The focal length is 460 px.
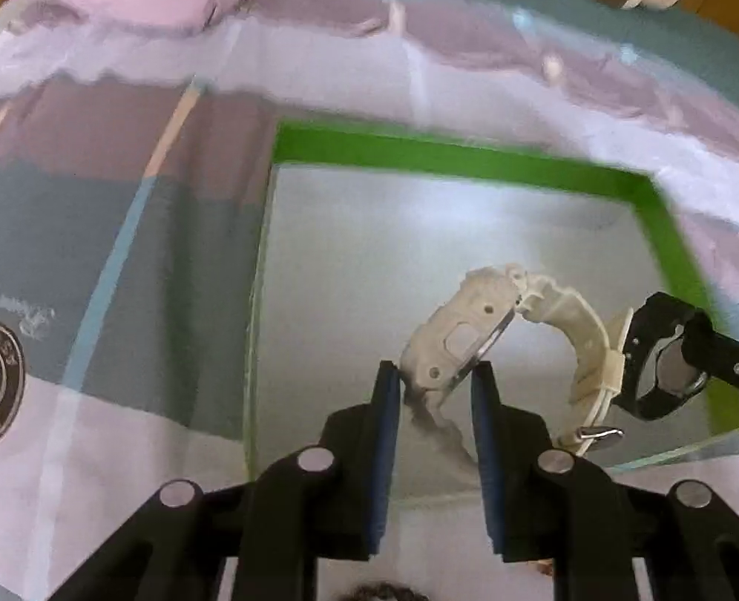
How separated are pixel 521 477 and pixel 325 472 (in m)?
0.036

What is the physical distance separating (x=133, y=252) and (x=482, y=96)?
0.348 meters

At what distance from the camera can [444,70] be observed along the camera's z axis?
0.425m

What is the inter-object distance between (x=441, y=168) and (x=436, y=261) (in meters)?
0.062

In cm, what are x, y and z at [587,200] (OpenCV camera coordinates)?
(16.4, -7.4, 31.2)

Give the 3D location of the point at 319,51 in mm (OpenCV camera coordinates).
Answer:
(-57, -248, 411)

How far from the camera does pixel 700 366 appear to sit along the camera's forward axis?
0.172 meters

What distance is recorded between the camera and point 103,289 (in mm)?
253

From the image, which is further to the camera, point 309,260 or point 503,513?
point 309,260

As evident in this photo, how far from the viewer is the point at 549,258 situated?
0.320 meters

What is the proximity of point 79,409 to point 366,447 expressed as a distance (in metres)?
0.211

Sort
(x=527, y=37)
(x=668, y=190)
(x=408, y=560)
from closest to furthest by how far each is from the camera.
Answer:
1. (x=408, y=560)
2. (x=668, y=190)
3. (x=527, y=37)

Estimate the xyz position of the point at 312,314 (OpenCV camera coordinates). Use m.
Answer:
(-0.034, 0.009, 0.270)

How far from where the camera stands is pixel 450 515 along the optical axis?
22.3 cm

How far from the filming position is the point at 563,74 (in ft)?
1.569

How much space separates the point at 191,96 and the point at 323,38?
170mm

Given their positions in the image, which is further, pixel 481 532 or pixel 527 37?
pixel 527 37

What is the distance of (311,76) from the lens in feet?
1.270

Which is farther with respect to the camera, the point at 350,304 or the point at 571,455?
the point at 350,304

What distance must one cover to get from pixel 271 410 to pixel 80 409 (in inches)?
4.46

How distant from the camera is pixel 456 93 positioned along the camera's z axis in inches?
16.02

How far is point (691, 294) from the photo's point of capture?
0.251m

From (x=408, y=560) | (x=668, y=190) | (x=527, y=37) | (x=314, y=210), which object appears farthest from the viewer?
(x=527, y=37)
